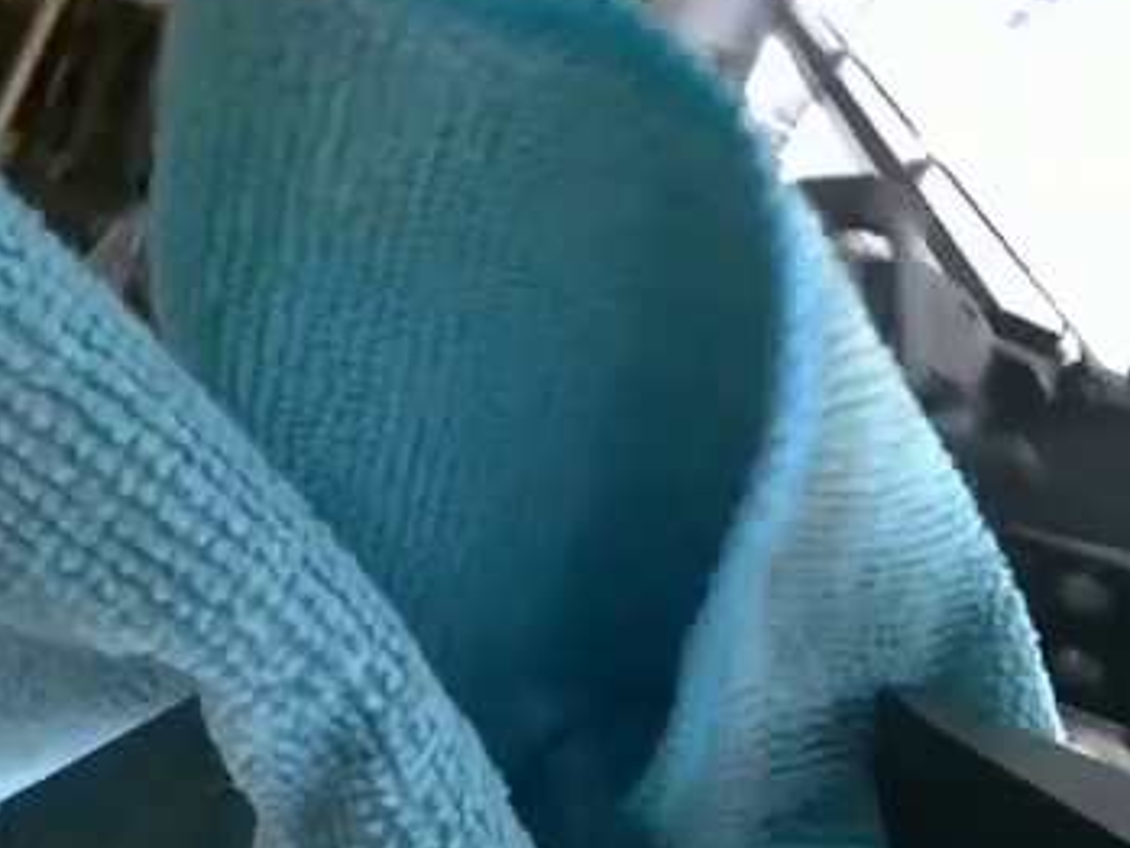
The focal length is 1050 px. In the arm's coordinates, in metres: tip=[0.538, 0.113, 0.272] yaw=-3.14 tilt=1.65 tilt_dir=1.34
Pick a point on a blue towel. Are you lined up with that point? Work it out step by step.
Blue towel: at (500, 503)
Going straight down, the gripper lands at: (569, 717)
Offset right in the picture ≈ 0.017 m (as if seen from straight overhead; perspective puts the point's pixel left of the landing spot)
Offset up in the picture ≈ -0.010 m (as if seen from straight overhead; perspective puts the point's pixel above the landing spot)
Picture right, in the arm's axes = (cos(yaw), sin(yaw)) = (cos(-3.14), sin(-3.14)) = (-1.000, -0.002)
Picture up, in the arm's axes = (-sin(yaw), cos(yaw)) = (0.002, -1.000)
Move = offset right · picture right + offset up · picture up = 0.017 · (-1.000, -0.002) + (-0.010) · (0.002, -1.000) = (-0.017, 0.010) m
Target = tip + move = (0.538, 0.113) + (-0.017, 0.010) = (0.521, 0.123) m
Distance to move = √((-0.017)² + 0.010²) = 0.01972 m
Lined up (within 0.02 m)? 0.01972 < 0.02, so yes
